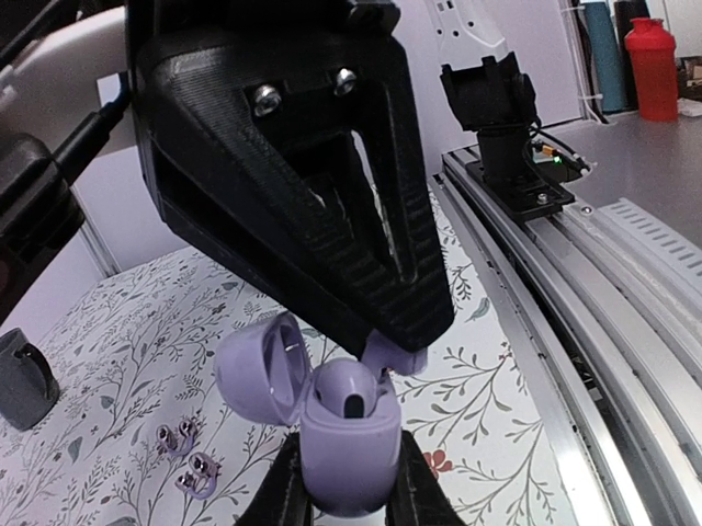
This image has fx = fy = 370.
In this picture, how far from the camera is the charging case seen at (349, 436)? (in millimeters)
Seen from the camera, the charging case seen at (349, 436) lies at a depth of 60 millimeters.
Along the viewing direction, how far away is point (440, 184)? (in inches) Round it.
In this image, the depth of point (440, 184) is roughly 21 inches.
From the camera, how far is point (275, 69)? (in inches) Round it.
Along the camera's viewing axis, point (275, 69) is 3 inches out.
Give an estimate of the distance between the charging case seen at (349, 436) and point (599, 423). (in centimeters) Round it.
distance from the charging case seen at (349, 436) to point (599, 423) is roughly 17 centimeters
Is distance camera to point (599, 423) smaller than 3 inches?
No.
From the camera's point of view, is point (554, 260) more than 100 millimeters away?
Yes.
